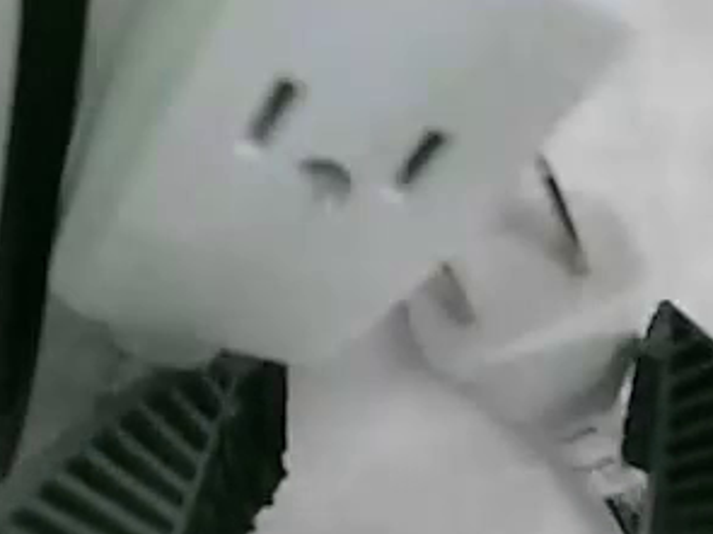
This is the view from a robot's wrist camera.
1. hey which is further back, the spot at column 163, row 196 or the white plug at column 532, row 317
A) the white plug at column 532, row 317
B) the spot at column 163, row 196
A
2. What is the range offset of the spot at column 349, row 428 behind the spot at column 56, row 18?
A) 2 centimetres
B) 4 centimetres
B
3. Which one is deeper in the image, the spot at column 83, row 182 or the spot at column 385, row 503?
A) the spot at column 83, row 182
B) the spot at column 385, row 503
B
